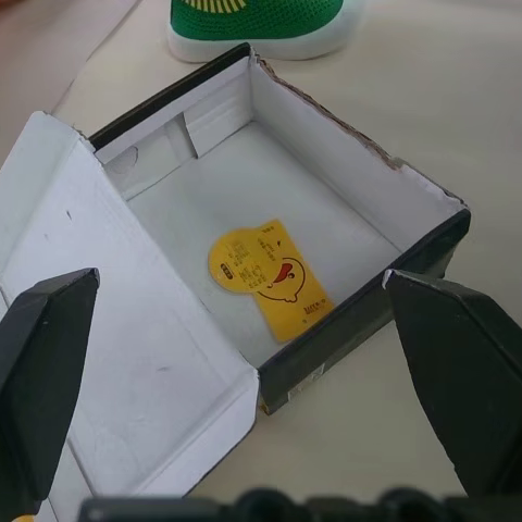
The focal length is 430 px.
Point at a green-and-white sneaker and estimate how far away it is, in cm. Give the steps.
Location: (286, 29)
Edges: (169, 30), (352, 30)
Span in pixels = 352 - 169 = 183 px
True span: about 15.1 cm
Depth = focal length * true span / span in pixels = 430 * 15.1 / 183 = 35.5 cm
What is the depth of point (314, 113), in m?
0.25
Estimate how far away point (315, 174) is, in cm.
28.9
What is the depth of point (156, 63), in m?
0.37
